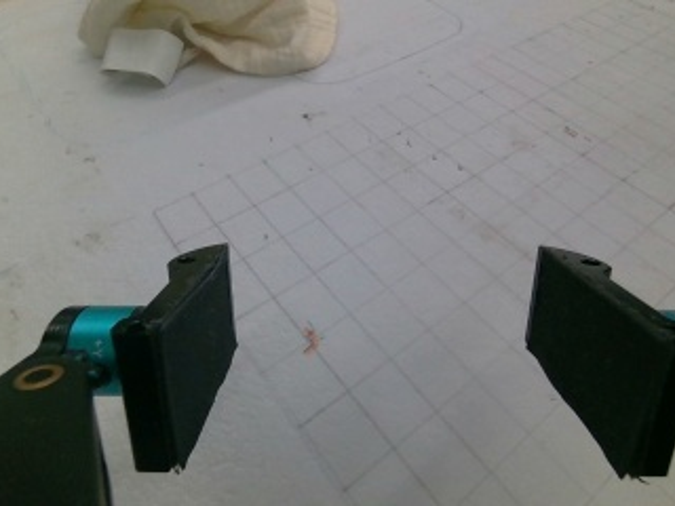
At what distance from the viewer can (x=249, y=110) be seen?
0.259 meters

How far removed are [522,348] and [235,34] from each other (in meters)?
0.241

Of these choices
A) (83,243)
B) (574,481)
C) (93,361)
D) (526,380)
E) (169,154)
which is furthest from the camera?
(169,154)

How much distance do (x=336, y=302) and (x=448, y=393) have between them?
0.177 feet

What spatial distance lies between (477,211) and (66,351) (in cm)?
18.0

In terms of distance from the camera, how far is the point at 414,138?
0.811ft

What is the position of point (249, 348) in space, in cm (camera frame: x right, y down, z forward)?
(-3.2, 3.5, 16.9)

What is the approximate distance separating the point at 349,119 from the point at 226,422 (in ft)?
0.568

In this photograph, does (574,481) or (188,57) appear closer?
(574,481)

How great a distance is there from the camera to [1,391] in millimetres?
63

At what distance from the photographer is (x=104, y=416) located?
0.148 meters

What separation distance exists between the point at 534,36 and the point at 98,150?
0.964ft

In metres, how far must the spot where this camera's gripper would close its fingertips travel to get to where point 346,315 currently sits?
0.068

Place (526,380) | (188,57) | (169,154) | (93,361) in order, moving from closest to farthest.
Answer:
(93,361), (526,380), (169,154), (188,57)

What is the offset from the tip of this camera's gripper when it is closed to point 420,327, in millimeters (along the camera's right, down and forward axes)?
(22, 21, 63)

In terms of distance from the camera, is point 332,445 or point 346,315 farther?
point 346,315

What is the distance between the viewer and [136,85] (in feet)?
0.894

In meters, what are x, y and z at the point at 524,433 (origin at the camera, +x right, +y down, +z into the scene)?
(0.063, 0.061, 0.153)

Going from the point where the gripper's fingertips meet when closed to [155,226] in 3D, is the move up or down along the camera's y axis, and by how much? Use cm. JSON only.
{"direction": "up", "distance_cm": 1.9}

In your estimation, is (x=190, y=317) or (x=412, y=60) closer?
(x=190, y=317)

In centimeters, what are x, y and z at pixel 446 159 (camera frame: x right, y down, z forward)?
(5.6, -4.9, 23.7)

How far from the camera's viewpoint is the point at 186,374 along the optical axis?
0.080 meters

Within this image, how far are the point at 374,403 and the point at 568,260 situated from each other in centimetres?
8.9

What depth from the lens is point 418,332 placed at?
17.5 cm

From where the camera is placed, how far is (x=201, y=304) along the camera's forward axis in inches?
3.42

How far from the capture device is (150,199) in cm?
21.4

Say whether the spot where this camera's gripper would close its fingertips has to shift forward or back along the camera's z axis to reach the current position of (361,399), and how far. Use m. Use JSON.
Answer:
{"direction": "forward", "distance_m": 0.045}
